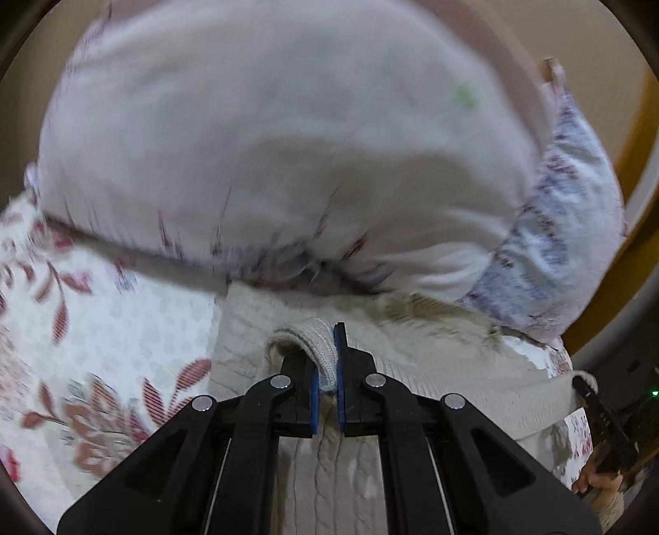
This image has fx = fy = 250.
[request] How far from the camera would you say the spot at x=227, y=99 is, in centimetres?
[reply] About 10.5 centimetres.
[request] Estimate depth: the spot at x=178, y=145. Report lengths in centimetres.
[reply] About 11.1 centimetres.
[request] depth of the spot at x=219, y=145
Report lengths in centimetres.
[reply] About 11.6 centimetres.
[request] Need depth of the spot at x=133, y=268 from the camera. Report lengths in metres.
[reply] About 0.170 metres.
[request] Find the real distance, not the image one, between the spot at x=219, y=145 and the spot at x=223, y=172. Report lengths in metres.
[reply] About 0.016 metres.
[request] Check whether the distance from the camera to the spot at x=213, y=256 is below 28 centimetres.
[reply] Yes.
